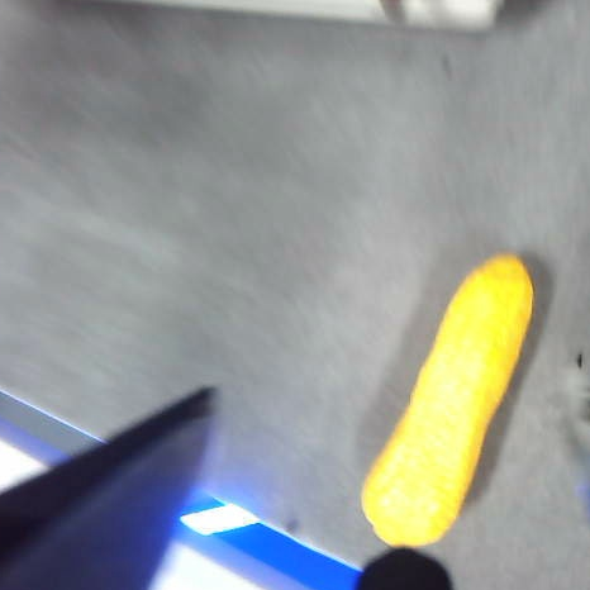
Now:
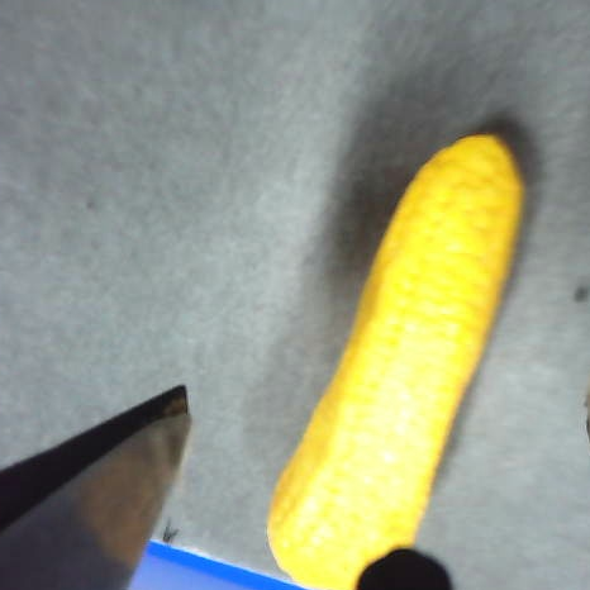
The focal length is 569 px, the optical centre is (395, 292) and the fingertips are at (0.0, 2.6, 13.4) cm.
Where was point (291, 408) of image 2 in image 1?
[386, 431]
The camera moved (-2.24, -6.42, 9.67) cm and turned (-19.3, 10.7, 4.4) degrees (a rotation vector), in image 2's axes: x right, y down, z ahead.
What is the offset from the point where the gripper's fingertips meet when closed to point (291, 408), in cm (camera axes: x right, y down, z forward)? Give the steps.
In image 1: (386, 431)
Lens distortion: small
Without the rotation = (386, 431) rotated by (19.3, -10.7, -4.4) degrees = (282, 241)
Disparity in y = 241 - 408 = -167 px
Pixels from centre = 241 - 292 = -51 px
Depth = (focal length * move down - pixels from centre * move ahead) / disparity = (569 * (-6.42) - (-51) * 9.67) / (-167) = (-3652.98 - (-493.17)) / (-167) = -3159.81 / (-167) = 18.9 cm
Right of the camera = (x - centre x) * depth / focal length = (291 - 395) * 18.9 / 569 = -3.5 cm
Down from the camera = (y - centre y) * depth / focal length = (408 - 292) * 18.9 / 569 = 3.9 cm
Offset = (right, down, depth) - fingertips = (-3.5, 3.9, 18.9) - (0.0, 2.6, 13.4) = (-3.5, 1.3, 5.5) cm
Between the fingers? no
